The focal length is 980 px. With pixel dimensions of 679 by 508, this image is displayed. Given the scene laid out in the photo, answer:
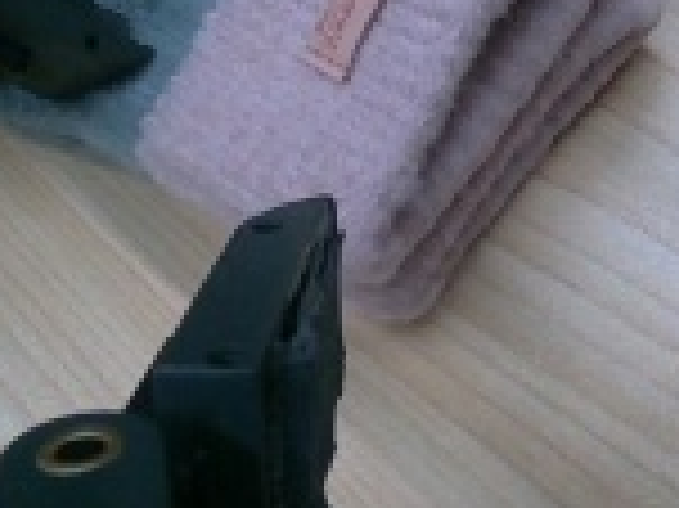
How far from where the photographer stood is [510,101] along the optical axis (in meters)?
0.152

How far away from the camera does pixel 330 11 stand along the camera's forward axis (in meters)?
0.150

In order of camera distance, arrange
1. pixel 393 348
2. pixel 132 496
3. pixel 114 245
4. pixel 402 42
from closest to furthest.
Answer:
pixel 132 496, pixel 402 42, pixel 393 348, pixel 114 245

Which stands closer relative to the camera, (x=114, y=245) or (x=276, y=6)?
(x=276, y=6)

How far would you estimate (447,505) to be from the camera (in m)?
0.152

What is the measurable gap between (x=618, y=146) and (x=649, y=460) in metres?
0.056

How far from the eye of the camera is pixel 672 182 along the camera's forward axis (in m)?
0.164

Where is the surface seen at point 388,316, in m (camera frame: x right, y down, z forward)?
(0.009, 0.010, 0.163)

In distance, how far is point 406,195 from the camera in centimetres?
14.1

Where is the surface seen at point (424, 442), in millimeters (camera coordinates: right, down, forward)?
(14, 30, 157)

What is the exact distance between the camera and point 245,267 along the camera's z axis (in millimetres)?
87

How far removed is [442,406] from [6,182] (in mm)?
100

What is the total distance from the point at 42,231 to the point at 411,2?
8.9cm

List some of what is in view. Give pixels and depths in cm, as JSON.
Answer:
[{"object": "pink cuff", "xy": [406, 2], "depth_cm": 14.4}]

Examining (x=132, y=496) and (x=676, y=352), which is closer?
(x=132, y=496)

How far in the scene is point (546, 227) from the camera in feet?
0.547

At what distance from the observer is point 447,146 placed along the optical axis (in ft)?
0.484
